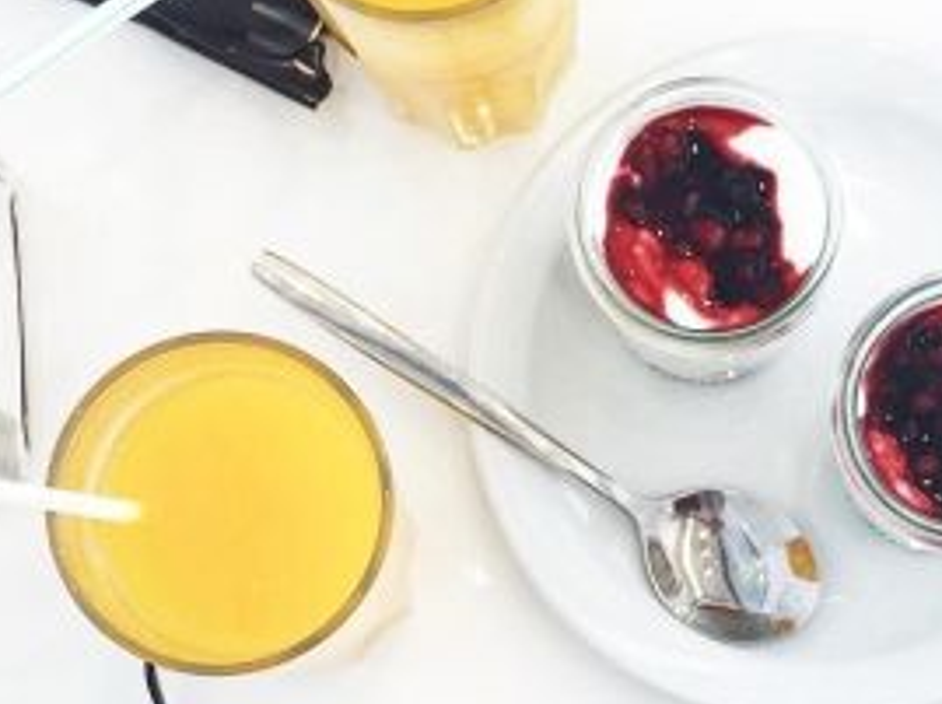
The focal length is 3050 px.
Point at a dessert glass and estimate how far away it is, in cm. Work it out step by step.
Pixel: (789, 204)
Opposite edges: (688, 380), (733, 82)
Span in the image = √((733 − 688)² + (380 − 82)²) = 301 px
Physical span ≈ 7.4 cm
Depth = focal length × physical span / span in the image = 3050 × 7.4 / 301 = 75.0 cm
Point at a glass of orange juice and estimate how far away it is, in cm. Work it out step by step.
Pixel: (225, 506)
Opposite edges: (106, 376), (362, 632)
Span in the image = √((362 − 106)² + (632 − 376)²) = 362 px
Physical span ≈ 8.8 cm
Depth = focal length × physical span / span in the image = 3050 × 8.8 / 362 = 74.1 cm
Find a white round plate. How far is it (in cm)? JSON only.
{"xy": [779, 411], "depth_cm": 80.0}
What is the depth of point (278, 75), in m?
0.786
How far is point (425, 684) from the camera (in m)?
0.784
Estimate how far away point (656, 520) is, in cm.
78.1
